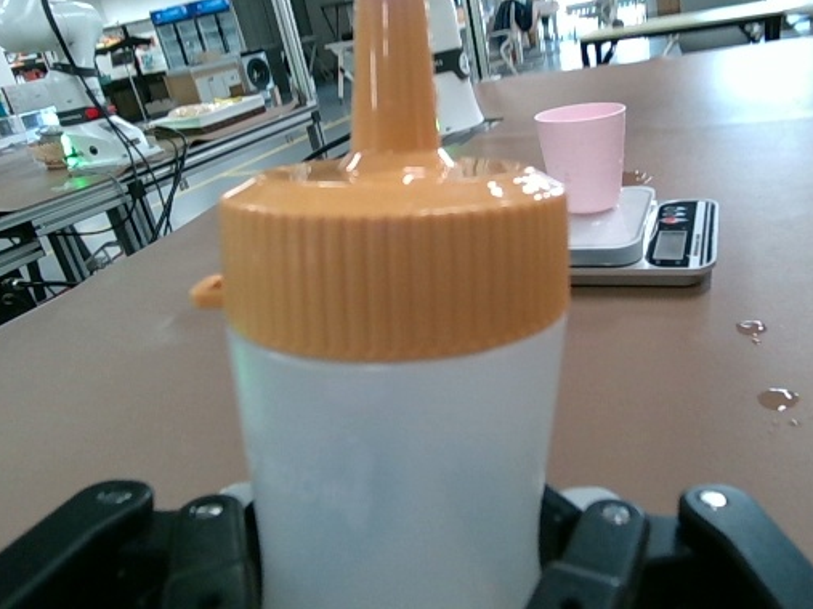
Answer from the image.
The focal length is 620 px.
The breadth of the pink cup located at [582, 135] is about 6.5 cm.
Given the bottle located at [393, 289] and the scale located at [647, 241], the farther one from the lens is the scale.
